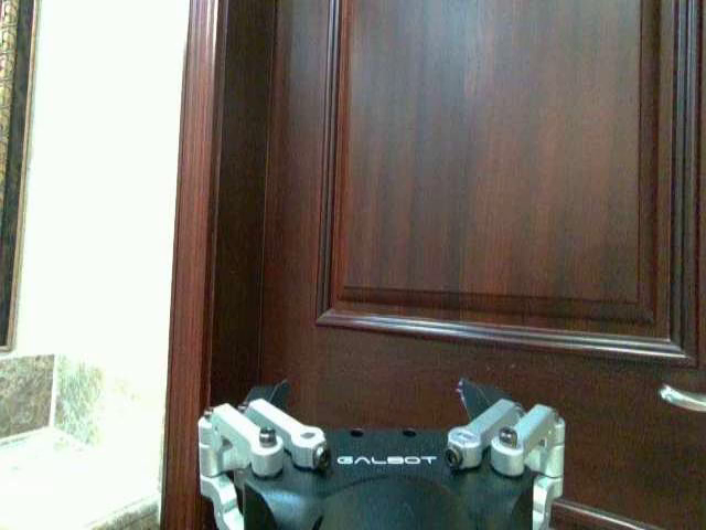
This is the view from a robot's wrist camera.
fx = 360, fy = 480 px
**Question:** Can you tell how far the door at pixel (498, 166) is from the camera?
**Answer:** About 44.3 cm.

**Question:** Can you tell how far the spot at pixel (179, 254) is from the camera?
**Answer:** About 54.1 cm.

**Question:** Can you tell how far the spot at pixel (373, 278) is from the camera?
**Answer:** About 51.8 cm.

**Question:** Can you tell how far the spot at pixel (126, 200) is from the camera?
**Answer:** About 67.5 cm.

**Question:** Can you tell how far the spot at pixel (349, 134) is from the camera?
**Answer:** About 55.1 cm.

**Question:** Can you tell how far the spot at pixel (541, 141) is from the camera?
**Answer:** About 42.1 cm.

